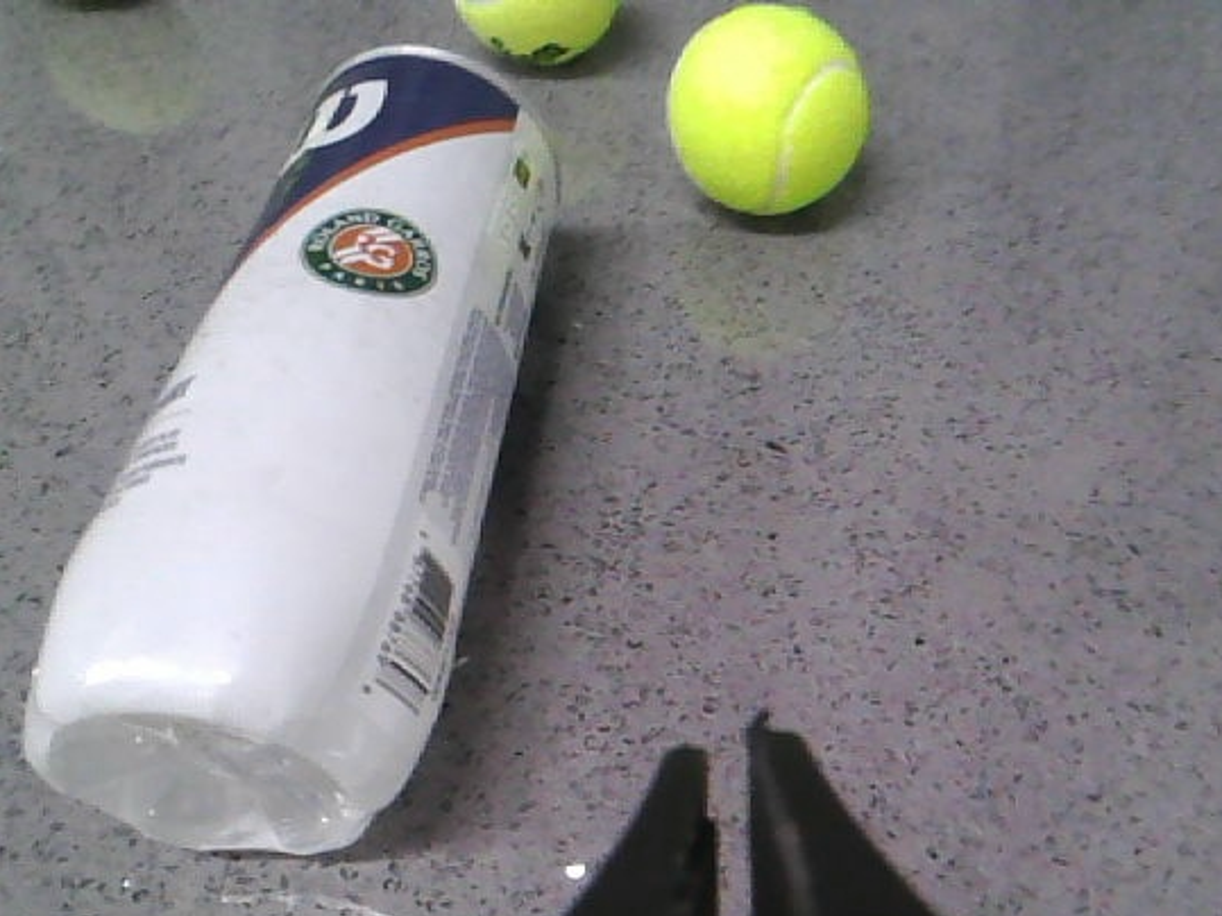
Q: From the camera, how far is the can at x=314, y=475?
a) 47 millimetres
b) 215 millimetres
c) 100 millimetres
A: b
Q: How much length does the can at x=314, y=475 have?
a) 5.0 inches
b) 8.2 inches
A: b
